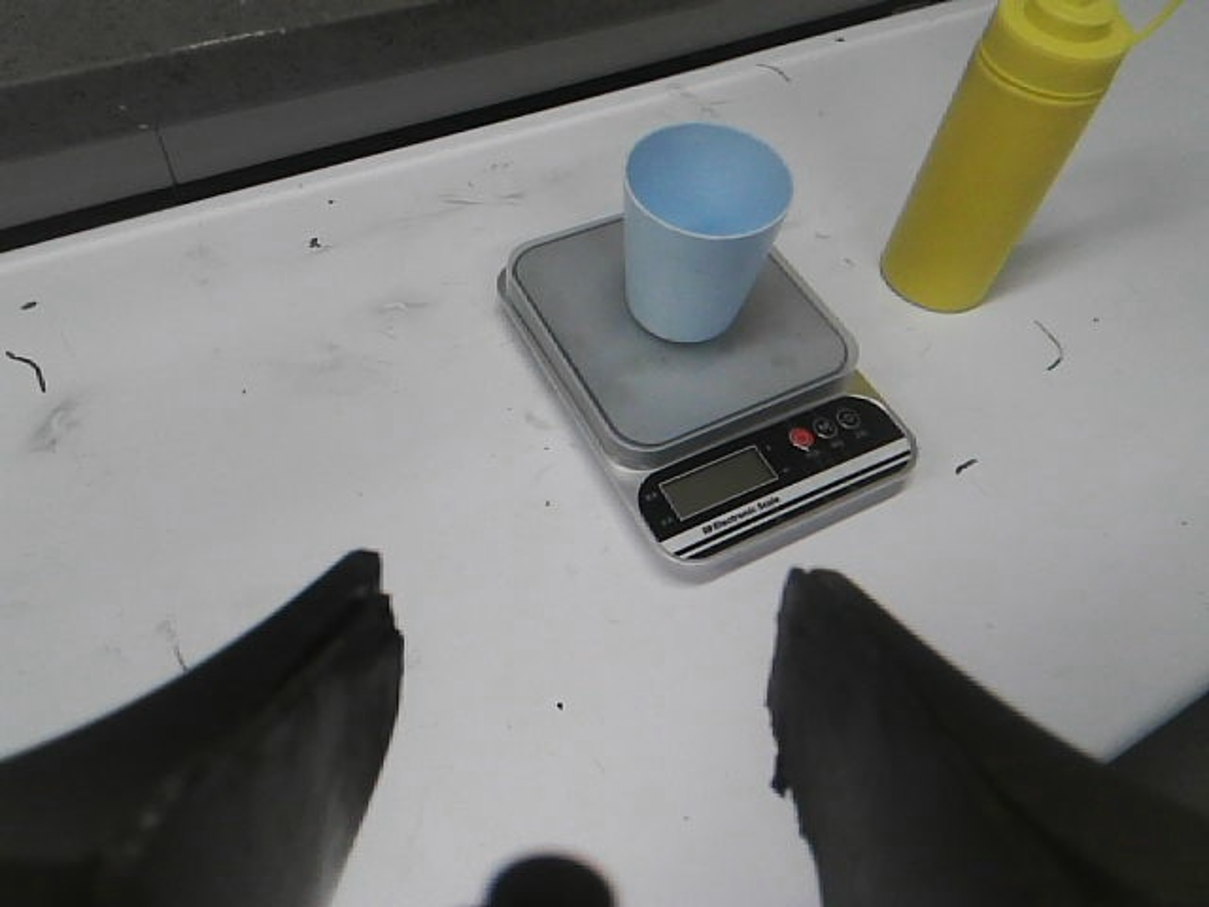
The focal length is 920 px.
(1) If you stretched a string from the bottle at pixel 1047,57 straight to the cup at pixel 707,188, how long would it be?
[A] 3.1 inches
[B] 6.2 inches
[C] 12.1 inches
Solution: B
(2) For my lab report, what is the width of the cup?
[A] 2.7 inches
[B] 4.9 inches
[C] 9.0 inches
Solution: A
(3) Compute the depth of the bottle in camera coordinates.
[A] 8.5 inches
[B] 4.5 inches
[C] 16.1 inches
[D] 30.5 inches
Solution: C
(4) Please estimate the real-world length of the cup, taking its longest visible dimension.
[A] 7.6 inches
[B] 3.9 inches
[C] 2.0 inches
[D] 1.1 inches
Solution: B
